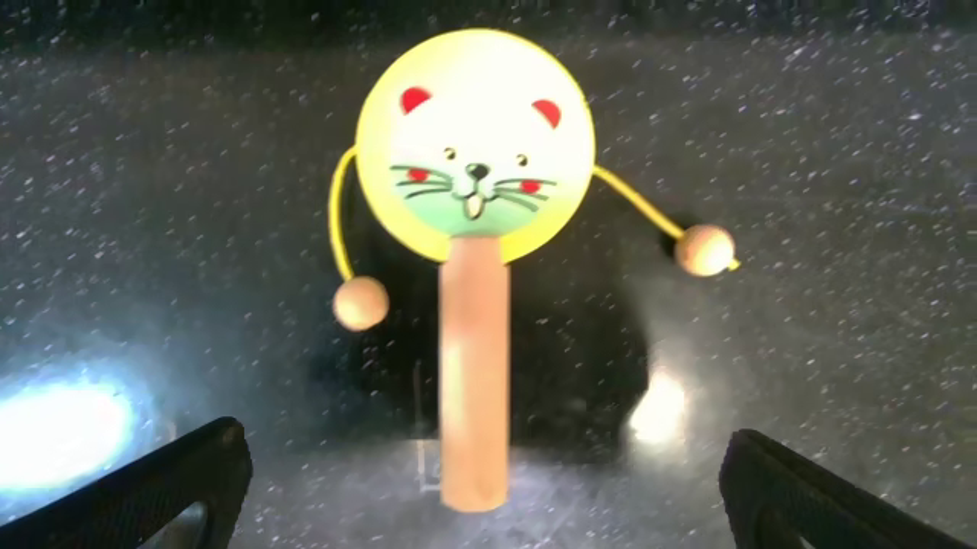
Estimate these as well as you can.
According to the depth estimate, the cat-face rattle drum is 10.2cm from the camera.
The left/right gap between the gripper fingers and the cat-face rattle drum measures 0.3cm to the left.
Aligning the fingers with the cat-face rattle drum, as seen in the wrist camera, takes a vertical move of 4.9cm up.
